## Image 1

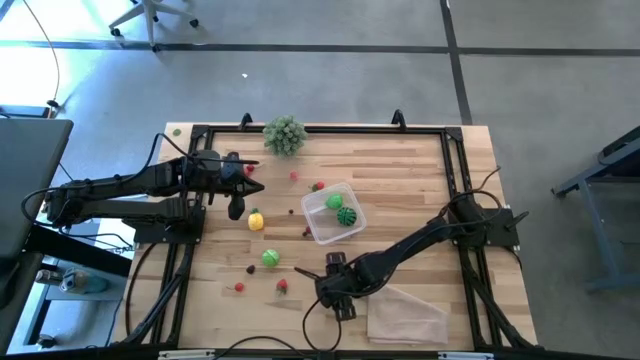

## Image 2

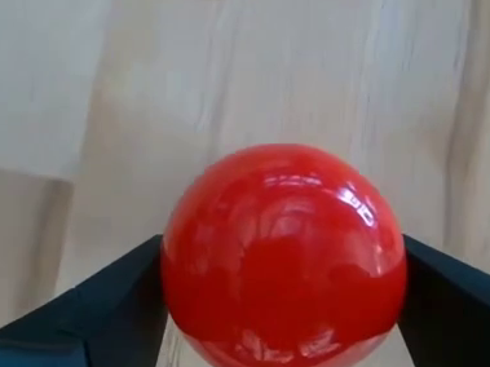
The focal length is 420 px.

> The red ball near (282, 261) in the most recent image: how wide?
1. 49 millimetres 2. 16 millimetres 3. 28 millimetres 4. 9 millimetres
1
